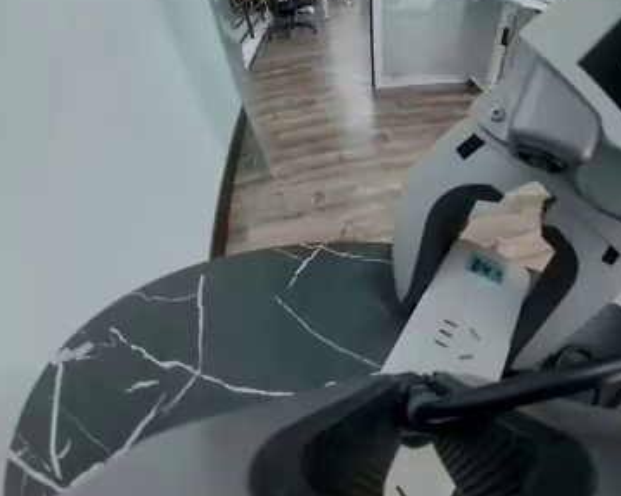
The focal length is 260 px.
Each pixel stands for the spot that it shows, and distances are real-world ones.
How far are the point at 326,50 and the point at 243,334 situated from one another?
2999 mm

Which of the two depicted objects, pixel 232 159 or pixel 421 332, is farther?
pixel 232 159

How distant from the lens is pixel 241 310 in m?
0.186

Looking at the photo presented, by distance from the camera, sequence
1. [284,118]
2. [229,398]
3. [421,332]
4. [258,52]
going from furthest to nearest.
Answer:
[258,52] > [284,118] > [229,398] > [421,332]

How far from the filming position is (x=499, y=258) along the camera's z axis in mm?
127

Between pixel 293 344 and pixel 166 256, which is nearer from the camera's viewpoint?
pixel 293 344

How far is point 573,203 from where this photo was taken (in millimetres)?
59

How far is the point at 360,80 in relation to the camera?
183.9cm

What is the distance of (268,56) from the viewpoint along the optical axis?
100.53 inches

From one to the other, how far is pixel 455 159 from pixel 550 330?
91 millimetres

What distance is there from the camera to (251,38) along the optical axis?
110.16 inches

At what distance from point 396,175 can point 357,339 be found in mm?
1186

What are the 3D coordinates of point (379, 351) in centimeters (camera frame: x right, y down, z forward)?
(3.8, 6.2, 14.5)

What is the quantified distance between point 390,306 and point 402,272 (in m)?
0.039

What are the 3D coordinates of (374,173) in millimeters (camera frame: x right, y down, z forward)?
(298, -370, 1238)

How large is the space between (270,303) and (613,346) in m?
0.243

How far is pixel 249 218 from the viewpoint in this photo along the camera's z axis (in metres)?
1.271

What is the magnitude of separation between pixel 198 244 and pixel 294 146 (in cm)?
79.5

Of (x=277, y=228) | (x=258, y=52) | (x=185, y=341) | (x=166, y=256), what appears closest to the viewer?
(x=185, y=341)

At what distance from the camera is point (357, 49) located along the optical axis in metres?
2.255

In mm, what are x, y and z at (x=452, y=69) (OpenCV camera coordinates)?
(929, -1345, 1499)

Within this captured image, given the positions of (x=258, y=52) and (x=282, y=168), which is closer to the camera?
(x=282, y=168)

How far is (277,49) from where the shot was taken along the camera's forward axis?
266.3cm
